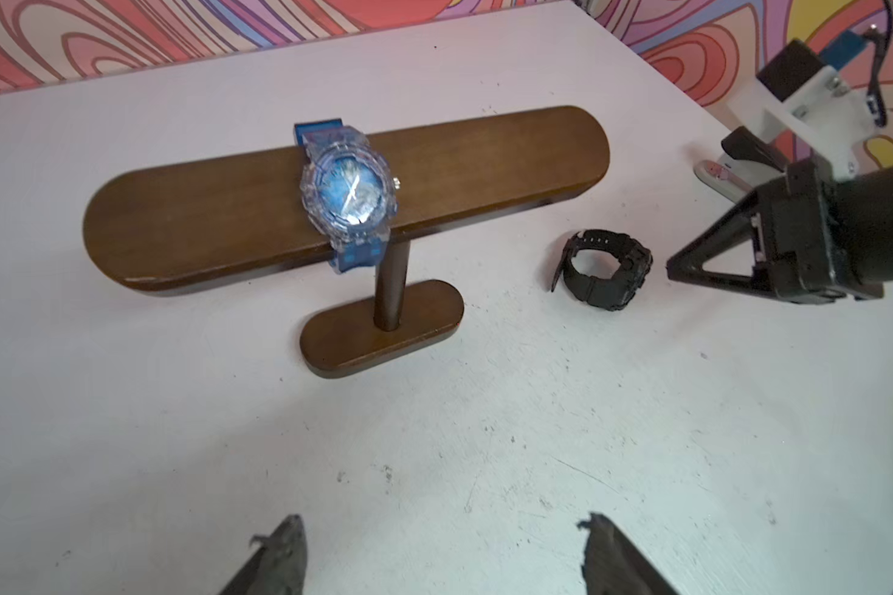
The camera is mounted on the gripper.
<question>Consider two statements: the blue watch @ (348, 183) is to the right of the black watch @ (611, 292), and the blue watch @ (348, 183) is to the left of the black watch @ (611, 292). Which statement fails, the first claim or the second claim?</question>
<answer>the first claim</answer>
<question>From this camera angle, which side of the blue watch @ (348, 183) should you avoid searching to find the black watch @ (611, 292): right or left?</question>
<answer>left</answer>
<question>If the blue watch @ (348, 183) and the black watch @ (611, 292) swapped places, would the blue watch @ (348, 183) end up farther from the camera than it is now?</question>
<answer>yes</answer>
